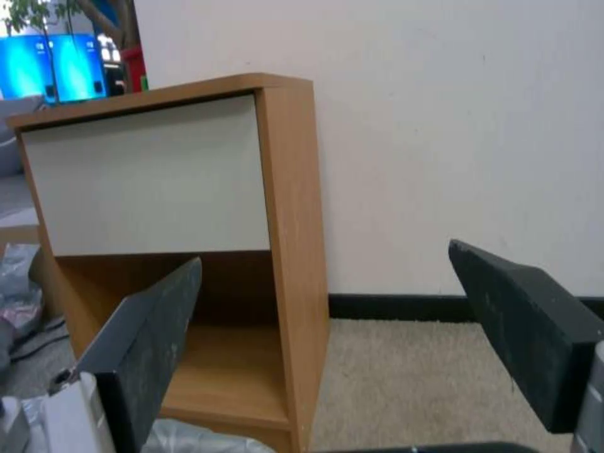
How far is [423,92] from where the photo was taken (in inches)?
24.52

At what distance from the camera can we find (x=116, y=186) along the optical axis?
443 mm

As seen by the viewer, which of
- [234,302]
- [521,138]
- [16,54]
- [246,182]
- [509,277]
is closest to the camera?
[509,277]

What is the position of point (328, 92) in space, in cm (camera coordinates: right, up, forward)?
(5.6, 22.0, 65.8)

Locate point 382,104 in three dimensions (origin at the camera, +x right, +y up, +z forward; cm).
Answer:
(16.9, 19.6, 64.4)

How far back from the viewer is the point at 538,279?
91mm

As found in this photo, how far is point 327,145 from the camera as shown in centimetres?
68.8

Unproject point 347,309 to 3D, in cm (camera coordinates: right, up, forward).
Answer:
(11.8, -15.7, 79.1)

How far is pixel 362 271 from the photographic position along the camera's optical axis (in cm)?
75.9

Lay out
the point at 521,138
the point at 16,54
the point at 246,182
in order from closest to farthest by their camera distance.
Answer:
the point at 246,182 → the point at 521,138 → the point at 16,54

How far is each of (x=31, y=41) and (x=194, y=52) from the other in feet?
19.179

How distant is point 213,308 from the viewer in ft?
2.485

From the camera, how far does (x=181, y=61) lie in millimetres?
701

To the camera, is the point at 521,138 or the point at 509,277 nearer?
the point at 509,277

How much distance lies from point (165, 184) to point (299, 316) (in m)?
0.243

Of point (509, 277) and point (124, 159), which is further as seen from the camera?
point (124, 159)

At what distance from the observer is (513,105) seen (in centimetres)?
59.6

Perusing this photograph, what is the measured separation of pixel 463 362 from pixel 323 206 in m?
0.392

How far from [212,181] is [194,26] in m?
0.415

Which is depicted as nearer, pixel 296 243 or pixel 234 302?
pixel 296 243

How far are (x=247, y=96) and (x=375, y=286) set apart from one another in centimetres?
52.4

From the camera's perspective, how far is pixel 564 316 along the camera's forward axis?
7.8 centimetres

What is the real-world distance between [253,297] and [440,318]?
46.6cm
